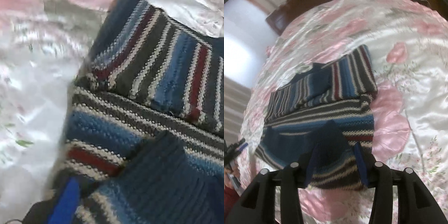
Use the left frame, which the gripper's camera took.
Depth of the sweater at (182, 137) from the viewer?
1) 27.1 cm 2) 13.8 cm
1
Which is closer: the spot at pixel (107, 222), the spot at pixel (144, 57)?
1) the spot at pixel (144, 57) 2) the spot at pixel (107, 222)
2
What's the z-distance of the spot at pixel (44, 131) from the camera?
1) 89.8 cm 2) 182.8 cm 3) 44.1 cm 4) 21.7 cm
4
Find the depth of the spot at pixel (184, 144).
1) 15.7 cm 2) 26.6 cm
2
Which is nearer in depth, the spot at pixel (139, 151) or the spot at pixel (9, 200)?
1) the spot at pixel (9, 200) 2) the spot at pixel (139, 151)
1
The spot at pixel (184, 144) from the spot at pixel (139, 151), distance?
1) 10.9 cm 2) 18.9 cm 3) 6.3 cm
3
i need the depth for the spot at pixel (172, 175)
1) 42.5 cm 2) 12.7 cm 3) 23.2 cm
3
